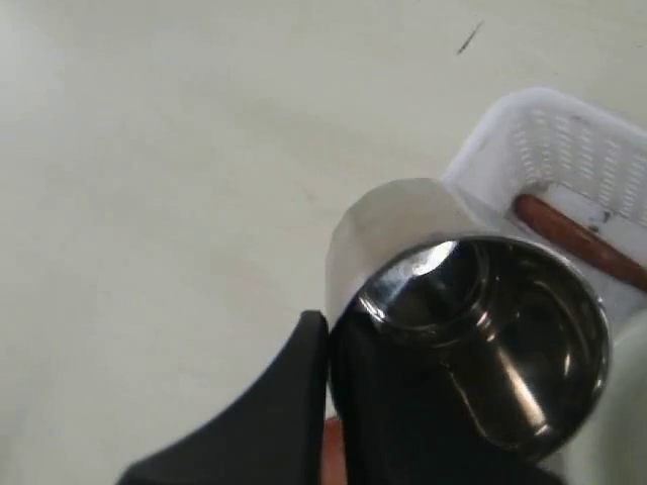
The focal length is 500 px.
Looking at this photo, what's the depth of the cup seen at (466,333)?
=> ~15.8 cm
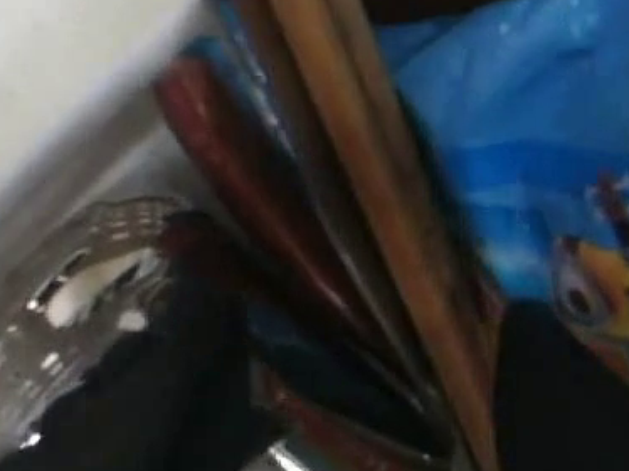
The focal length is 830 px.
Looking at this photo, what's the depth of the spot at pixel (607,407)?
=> ~8.8 cm
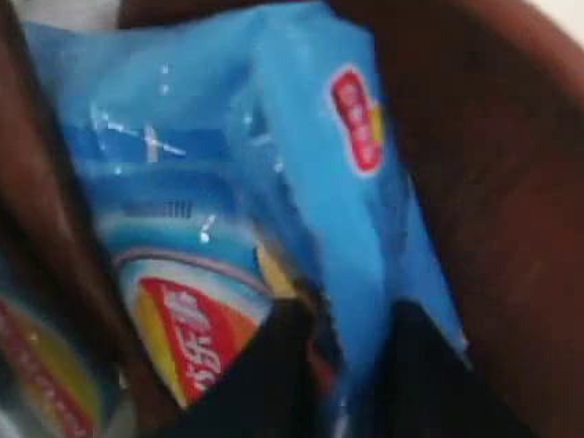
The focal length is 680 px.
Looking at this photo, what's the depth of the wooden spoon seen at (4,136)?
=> ~11.9 cm
